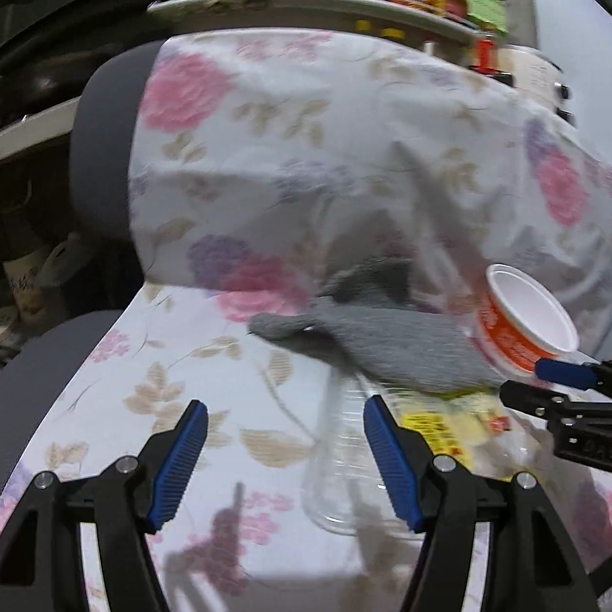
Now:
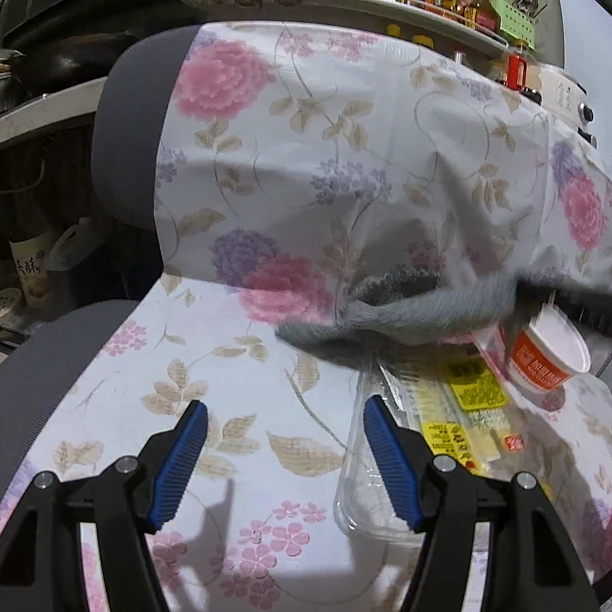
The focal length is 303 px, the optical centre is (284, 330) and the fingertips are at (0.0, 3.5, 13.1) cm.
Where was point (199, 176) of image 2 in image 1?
[169, 186]
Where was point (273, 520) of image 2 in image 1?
[243, 510]
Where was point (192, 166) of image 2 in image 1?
[161, 178]
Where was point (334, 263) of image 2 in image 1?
[304, 260]
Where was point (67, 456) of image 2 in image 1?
[56, 456]
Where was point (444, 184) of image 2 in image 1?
[408, 172]
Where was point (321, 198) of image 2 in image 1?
[285, 197]
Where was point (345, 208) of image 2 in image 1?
[308, 205]
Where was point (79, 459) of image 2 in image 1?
[67, 459]
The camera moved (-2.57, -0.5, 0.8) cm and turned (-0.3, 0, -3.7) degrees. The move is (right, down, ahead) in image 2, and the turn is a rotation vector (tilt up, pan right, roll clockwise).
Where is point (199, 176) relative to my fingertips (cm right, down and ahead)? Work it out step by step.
Match in image 1: (169, 186)
Lens distortion: too large to triangulate
Estimated depth ≈ 26.9 cm
Right of the camera ≈ -8.6 cm
Down from the camera ≈ -15.6 cm
Offset = (right, down, depth) - fingertips = (-8.6, -15.6, 26.9) - (0.0, 3.5, 13.1) = (-8.6, -19.1, 13.8) cm
Would closing now pinch that exact spot? no
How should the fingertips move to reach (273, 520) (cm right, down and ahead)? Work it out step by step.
Match in image 1: (243, 510)
Lens distortion: too large to triangulate
Estimated depth ≈ 15.3 cm
Right of the camera ≈ -0.7 cm
Down from the camera ≈ 11.1 cm
Offset = (right, down, depth) - fingertips = (-0.7, 11.1, 15.3) - (0.0, 3.5, 13.1) = (-0.7, 7.6, 2.2) cm
Would closing now pinch that exact spot? no
